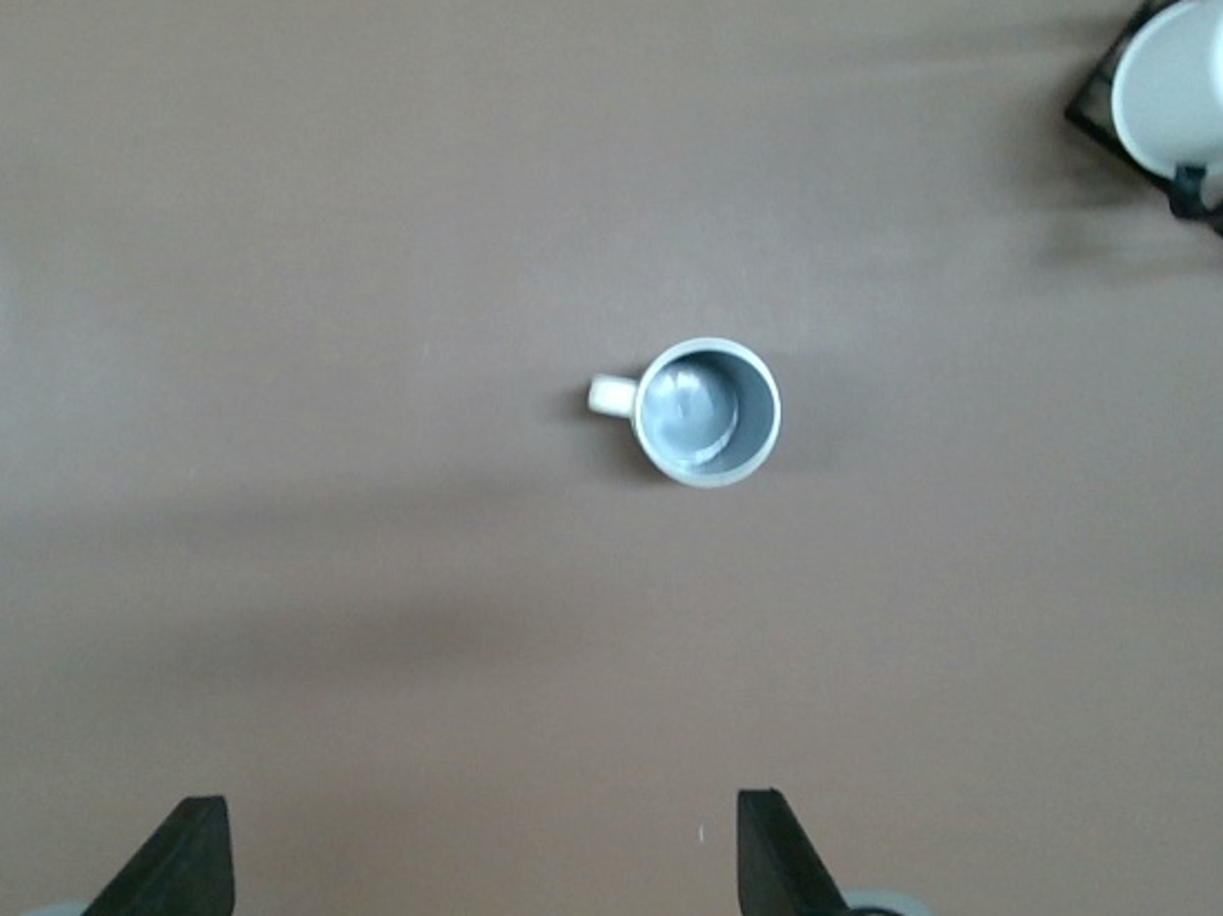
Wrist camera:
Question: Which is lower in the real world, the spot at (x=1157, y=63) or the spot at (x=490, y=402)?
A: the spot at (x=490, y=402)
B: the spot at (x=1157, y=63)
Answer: A

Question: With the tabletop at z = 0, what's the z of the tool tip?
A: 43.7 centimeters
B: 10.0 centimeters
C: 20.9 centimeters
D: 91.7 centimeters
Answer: A

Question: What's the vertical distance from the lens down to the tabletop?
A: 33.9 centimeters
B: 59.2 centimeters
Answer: B

